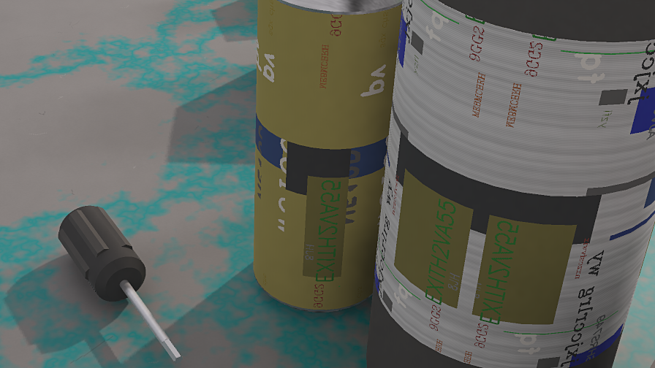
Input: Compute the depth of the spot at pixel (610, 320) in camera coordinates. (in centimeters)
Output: 31.7 centimeters.
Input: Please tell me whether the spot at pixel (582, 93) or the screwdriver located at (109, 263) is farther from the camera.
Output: The screwdriver located at (109, 263).
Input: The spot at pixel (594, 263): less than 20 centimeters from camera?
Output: No.
